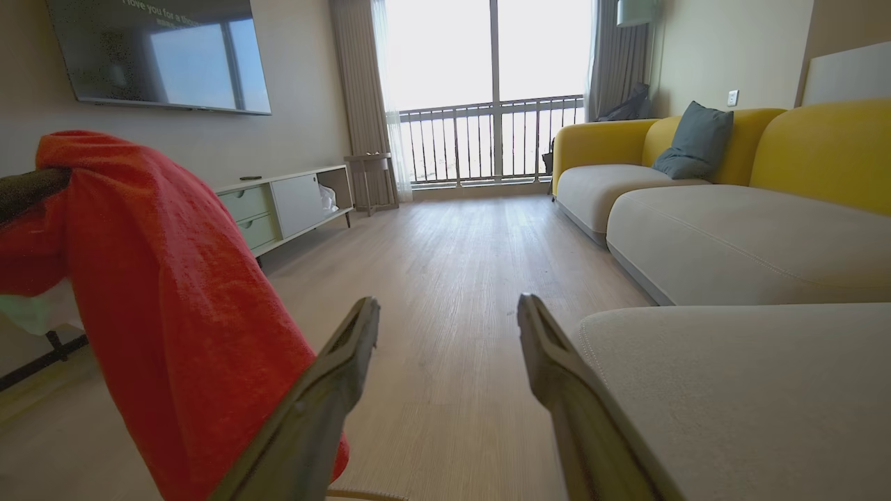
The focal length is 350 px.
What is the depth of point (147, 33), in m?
1.49
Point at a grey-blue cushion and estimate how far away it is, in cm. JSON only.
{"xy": [692, 140], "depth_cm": 167.3}
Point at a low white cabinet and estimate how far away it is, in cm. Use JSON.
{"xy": [292, 205], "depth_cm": 201.0}
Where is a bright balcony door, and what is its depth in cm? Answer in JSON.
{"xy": [487, 91], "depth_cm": 375.1}
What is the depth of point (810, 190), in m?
1.14
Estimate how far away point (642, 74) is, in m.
3.29
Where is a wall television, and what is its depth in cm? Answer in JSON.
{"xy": [160, 55], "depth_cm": 155.6}
